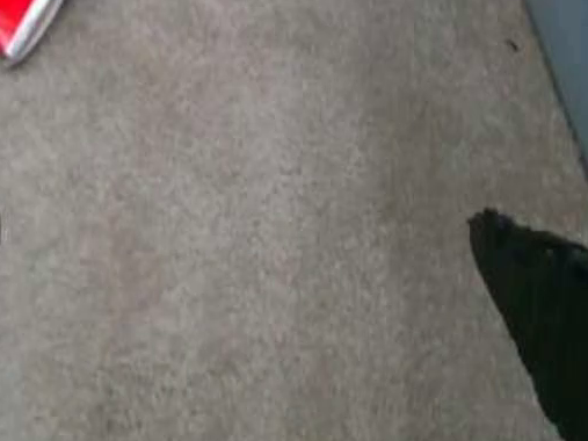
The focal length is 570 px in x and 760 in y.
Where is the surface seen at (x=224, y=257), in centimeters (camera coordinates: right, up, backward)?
(-3.4, -1.3, -26.8)

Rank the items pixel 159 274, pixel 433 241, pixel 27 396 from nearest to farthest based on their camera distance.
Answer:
pixel 27 396 < pixel 159 274 < pixel 433 241

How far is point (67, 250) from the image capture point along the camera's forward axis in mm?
249

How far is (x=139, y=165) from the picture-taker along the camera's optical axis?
283mm

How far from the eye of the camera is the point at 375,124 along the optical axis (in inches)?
13.30

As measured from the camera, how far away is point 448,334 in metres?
0.275

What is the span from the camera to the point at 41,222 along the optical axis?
0.252 m

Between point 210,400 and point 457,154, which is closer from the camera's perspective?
point 210,400

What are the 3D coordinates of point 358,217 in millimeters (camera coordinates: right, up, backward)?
(31, 1, -299)

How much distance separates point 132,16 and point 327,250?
6.58 inches

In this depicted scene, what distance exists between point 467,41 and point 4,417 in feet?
1.074

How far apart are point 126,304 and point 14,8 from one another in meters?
0.155

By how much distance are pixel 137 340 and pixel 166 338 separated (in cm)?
1.2

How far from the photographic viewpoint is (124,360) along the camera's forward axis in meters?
0.229

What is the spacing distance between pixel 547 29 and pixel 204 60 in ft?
0.730

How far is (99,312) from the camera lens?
23.7 cm

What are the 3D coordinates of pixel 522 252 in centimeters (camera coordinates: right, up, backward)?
(4.1, -0.4, -11.4)

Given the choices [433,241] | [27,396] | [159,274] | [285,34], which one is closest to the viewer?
[27,396]

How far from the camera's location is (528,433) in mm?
258

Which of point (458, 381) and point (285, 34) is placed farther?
point (285, 34)

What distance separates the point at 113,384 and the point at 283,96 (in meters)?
0.166

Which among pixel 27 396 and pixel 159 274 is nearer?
pixel 27 396

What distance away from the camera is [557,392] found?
106 millimetres
